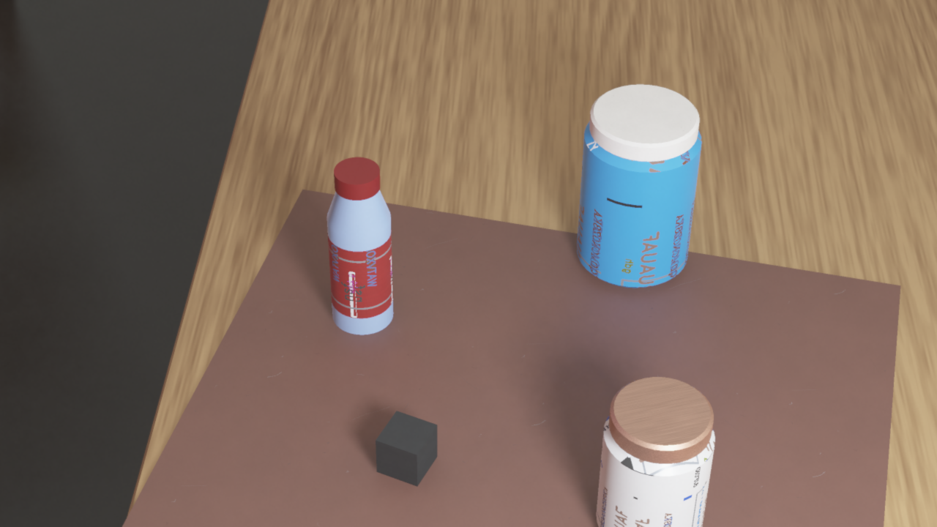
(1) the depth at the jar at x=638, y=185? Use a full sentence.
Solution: The distance between the camera and the jar at x=638, y=185 comes out to 43.7 inches.
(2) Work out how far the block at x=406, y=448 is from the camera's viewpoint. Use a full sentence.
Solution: The distance from the camera to the block at x=406, y=448 is 39.9 inches.
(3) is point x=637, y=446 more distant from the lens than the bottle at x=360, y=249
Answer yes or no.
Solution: no
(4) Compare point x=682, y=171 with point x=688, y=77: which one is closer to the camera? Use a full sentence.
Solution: Point x=682, y=171 and point x=688, y=77 differ in depth, and the closer of them is point x=682, y=171.
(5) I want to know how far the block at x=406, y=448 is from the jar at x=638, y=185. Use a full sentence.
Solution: distance from the block at x=406, y=448 to the jar at x=638, y=185 is roughly 9.6 inches
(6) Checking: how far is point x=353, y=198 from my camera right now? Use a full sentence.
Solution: The z-distance from the camera to point x=353, y=198 is 42.0 inches.
